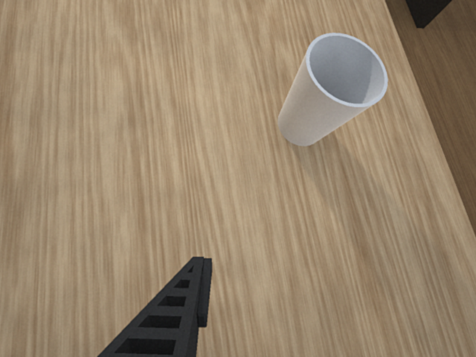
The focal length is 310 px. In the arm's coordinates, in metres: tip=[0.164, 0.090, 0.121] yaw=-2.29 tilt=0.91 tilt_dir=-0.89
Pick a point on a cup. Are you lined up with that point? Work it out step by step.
Cup: pixel (338, 76)
Going straight down, the gripper lands at: (231, 282)
Gap right in the image ≈ 0.089 m
Gap up in the image ≈ 0.191 m
Image right, in the arm's axes = (cos(yaw), sin(yaw)) = (cos(-2.29), sin(-2.29)) = (-0.659, -0.752)
Image up, in the arm's axes = (-sin(yaw), cos(yaw)) = (0.752, -0.659)
Move = gap right × image right + gap up × image up = 0.089 × (-0.659, -0.752) + 0.191 × (0.752, -0.659) = (0.085, -0.193) m
New position = tip + move = (0.164, 0.090) + (0.085, -0.193) = (0.249, -0.103) m
Distance to move = √(0.085² + (-0.193)²) = 0.211 m
Lined up (within 0.02 m)? 0.211 ≥ 0.02, so no
